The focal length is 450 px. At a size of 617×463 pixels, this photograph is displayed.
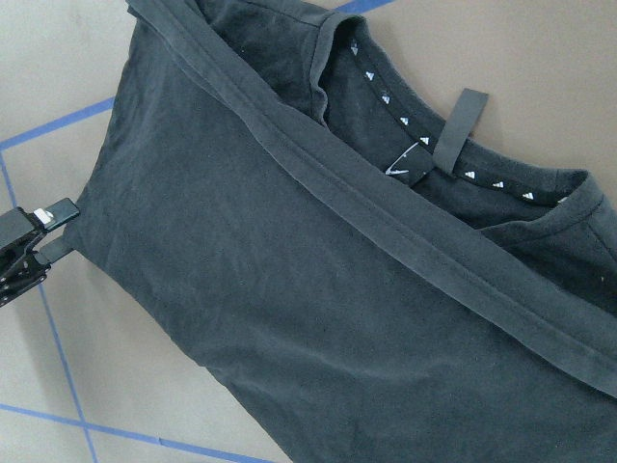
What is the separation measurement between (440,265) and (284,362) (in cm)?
17.9

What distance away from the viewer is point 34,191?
0.54m

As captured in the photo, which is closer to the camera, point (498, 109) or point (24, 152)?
point (498, 109)

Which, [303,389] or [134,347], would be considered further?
[134,347]

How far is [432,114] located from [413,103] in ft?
0.05

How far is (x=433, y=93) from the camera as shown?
0.969ft

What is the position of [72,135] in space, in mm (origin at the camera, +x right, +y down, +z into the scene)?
(-255, -102, 479)

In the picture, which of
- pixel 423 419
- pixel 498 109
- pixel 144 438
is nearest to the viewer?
pixel 498 109

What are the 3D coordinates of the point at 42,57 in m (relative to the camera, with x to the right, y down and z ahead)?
(-0.284, -0.184, 0.472)

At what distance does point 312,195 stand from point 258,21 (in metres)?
0.14

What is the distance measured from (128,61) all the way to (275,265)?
23.1 cm

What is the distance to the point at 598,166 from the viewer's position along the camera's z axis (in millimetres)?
264

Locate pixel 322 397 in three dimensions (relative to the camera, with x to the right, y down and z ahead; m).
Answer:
(0.011, 0.150, 0.398)

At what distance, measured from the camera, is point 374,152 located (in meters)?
0.32

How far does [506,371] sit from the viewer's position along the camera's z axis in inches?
12.29

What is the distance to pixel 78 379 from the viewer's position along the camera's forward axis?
0.59 metres

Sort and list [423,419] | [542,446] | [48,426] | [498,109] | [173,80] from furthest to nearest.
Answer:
1. [48,426]
2. [173,80]
3. [423,419]
4. [542,446]
5. [498,109]

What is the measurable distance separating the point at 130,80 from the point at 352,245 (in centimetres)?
25.7

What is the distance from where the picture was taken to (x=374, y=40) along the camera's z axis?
0.994 ft

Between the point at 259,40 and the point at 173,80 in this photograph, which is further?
the point at 173,80

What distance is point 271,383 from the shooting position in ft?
1.38

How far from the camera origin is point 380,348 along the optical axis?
0.36 m
